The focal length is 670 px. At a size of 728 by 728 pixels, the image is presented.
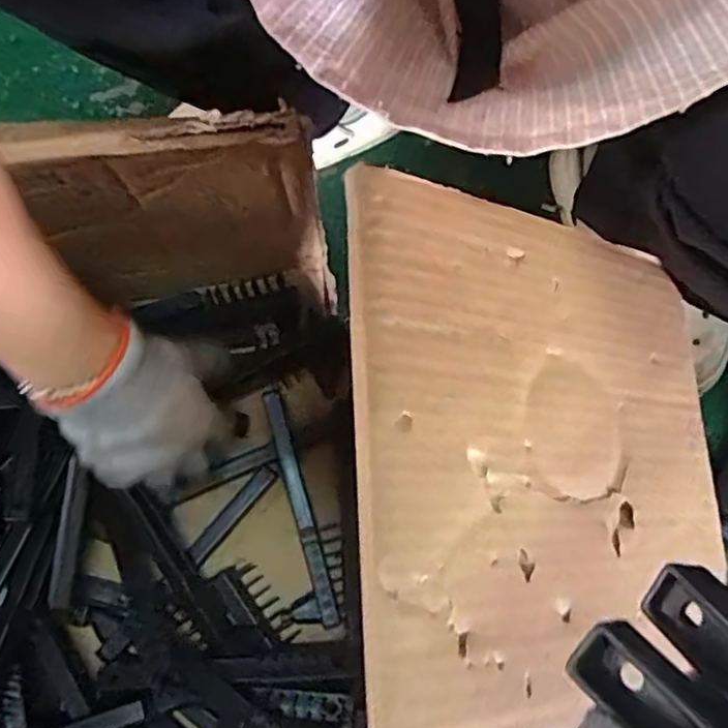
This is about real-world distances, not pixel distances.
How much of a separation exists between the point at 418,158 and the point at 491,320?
354mm

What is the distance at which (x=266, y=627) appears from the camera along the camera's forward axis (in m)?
0.490

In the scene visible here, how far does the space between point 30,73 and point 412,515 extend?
0.603 meters

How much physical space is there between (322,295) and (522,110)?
28.4 cm

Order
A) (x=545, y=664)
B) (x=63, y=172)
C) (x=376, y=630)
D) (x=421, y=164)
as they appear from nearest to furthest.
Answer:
(x=376, y=630) < (x=545, y=664) < (x=63, y=172) < (x=421, y=164)

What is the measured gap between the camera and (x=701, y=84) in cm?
25.1

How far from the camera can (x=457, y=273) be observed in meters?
0.306

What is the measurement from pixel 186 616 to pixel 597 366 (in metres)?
0.345

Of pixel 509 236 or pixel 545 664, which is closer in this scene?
pixel 545 664

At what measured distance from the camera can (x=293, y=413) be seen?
525 mm

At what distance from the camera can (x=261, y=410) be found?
0.546 metres

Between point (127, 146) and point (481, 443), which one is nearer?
point (481, 443)

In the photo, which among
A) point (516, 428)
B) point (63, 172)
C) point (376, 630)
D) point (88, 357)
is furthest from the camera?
point (63, 172)

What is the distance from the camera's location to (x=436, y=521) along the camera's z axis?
26.7 centimetres

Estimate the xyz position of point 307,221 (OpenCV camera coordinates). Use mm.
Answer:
(-38, -97, 467)

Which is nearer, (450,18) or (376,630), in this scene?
(376,630)

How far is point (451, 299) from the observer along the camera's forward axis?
0.985 ft

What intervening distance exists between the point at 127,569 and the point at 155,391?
0.572 feet

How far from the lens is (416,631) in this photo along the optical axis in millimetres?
250

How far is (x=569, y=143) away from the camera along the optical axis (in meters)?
0.272

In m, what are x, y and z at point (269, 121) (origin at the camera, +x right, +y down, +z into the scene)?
(-0.045, -0.115, 0.326)

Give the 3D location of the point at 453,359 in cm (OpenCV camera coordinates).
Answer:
(3.9, -0.2, 28.9)

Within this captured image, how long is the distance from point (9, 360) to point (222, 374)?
0.189 metres
